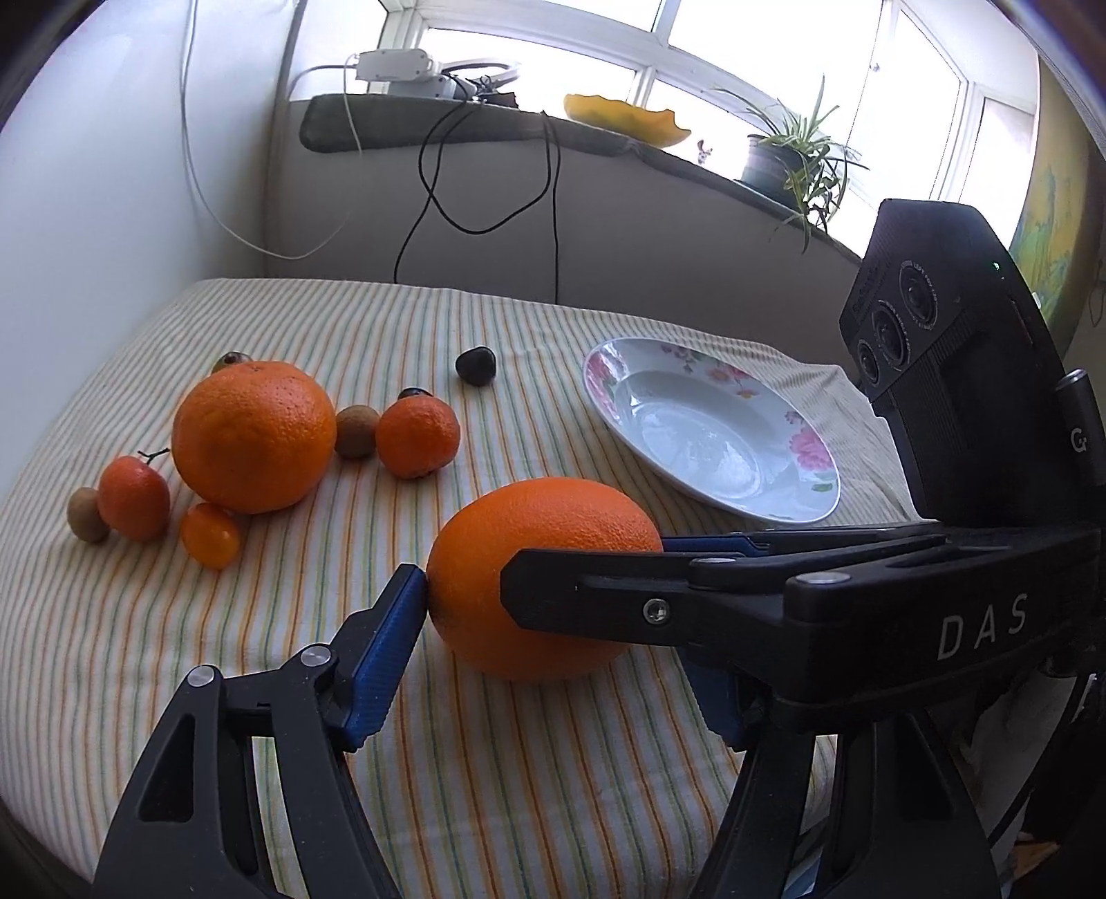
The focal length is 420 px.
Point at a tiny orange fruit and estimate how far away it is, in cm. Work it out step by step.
Location: (416, 429)
Endpoints: (377, 453), (456, 417)
Apparent size = √((456 − 377)² + (453 − 417)²) = 87 px
True size ≈ 3.9 cm
Depth = focal length × true size ÷ apparent size = 420 × 3.9 ÷ 87 = 18.8 cm
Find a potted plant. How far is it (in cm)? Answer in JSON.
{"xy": [796, 167], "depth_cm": 43.5}
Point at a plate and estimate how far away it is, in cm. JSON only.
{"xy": [708, 426], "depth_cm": 27.5}
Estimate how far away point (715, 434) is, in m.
0.270
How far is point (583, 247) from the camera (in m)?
0.535
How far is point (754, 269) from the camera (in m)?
0.584
